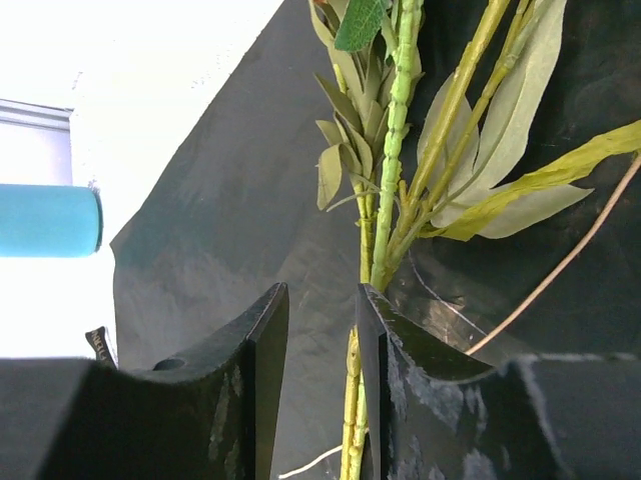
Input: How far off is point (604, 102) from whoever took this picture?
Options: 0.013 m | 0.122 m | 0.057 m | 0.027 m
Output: 0.122 m
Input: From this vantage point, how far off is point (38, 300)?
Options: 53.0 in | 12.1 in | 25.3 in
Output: 25.3 in
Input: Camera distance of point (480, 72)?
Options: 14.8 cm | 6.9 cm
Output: 14.8 cm
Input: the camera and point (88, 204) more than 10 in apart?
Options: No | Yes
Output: Yes
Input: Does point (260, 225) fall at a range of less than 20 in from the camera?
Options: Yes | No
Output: Yes
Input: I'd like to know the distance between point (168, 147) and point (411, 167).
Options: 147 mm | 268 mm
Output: 268 mm
